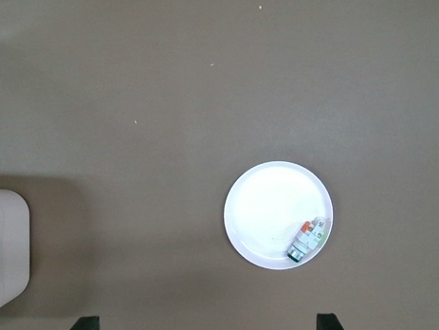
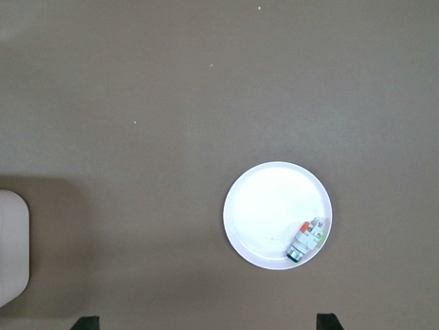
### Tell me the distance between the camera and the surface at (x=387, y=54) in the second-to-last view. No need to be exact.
63 cm

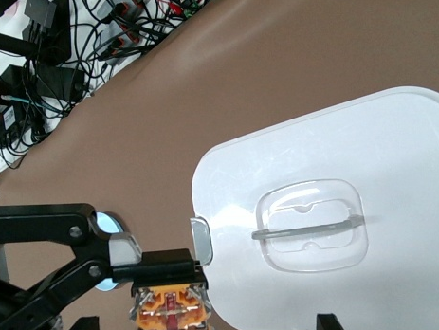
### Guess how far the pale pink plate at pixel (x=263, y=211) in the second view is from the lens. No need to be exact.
63 cm

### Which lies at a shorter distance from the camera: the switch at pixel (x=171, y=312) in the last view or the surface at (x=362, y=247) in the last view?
the switch at pixel (x=171, y=312) in the last view

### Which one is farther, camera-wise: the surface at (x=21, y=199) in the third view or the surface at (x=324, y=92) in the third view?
the surface at (x=21, y=199) in the third view

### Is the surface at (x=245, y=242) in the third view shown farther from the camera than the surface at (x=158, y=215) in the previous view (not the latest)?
no

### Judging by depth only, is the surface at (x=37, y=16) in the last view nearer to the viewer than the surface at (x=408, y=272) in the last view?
no

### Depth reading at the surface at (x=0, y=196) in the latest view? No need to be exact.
126 cm

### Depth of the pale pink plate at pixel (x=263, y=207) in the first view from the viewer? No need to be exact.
63 cm

